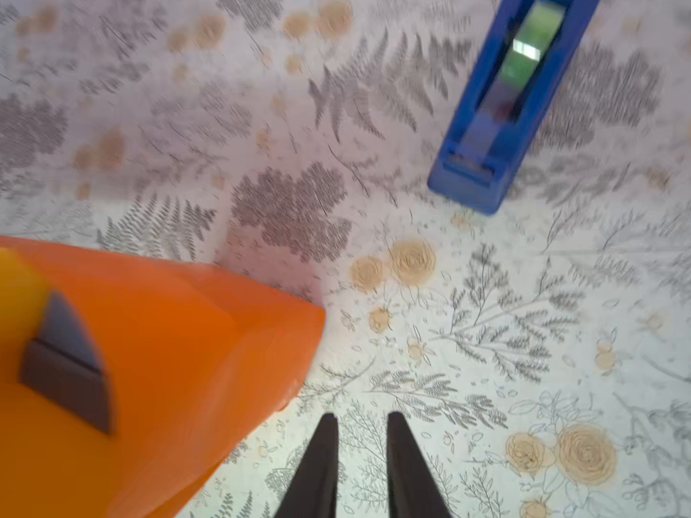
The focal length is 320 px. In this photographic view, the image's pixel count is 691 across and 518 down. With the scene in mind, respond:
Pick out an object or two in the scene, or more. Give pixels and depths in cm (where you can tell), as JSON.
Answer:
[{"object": "gift box", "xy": [68, 367], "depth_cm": 19.7}, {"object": "bright-blue tape dispenser", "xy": [514, 95], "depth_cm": 20.4}, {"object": "paper", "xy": [186, 337]}]

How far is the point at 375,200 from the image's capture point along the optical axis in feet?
0.951

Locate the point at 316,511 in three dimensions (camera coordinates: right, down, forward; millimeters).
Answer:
(-5, 45, 63)

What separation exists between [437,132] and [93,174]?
0.392m

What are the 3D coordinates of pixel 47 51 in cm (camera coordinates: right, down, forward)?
(-38.6, -25.3, 43.1)

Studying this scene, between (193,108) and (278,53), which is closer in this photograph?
(278,53)

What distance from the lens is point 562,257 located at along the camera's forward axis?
0.243 metres

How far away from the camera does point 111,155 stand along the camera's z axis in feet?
1.264

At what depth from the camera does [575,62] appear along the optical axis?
249mm

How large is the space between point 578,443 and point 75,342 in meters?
0.342

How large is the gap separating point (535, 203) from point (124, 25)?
0.498 m

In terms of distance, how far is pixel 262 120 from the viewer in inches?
13.01

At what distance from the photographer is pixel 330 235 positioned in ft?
0.984

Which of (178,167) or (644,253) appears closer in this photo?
(644,253)

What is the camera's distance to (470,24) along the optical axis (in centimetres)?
27.7

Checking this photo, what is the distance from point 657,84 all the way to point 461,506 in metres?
0.343

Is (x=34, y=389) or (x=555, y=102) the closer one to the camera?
(x=34, y=389)

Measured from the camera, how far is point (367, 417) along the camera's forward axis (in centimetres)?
27.7
